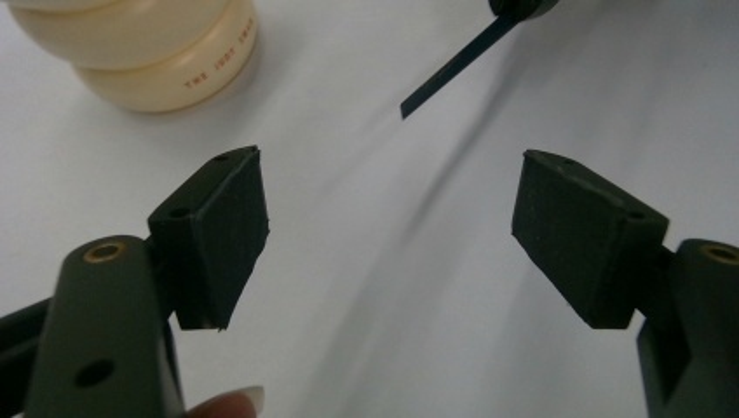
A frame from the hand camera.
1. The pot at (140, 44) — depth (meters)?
approx. 0.164 m
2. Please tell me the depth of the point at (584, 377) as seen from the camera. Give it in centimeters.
approx. 14.3 cm
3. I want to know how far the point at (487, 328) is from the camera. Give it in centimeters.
approx. 15.3 cm
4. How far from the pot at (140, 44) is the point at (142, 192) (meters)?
approx. 0.072 m
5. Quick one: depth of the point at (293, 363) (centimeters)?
approx. 15.4 cm
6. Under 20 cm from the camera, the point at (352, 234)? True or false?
true
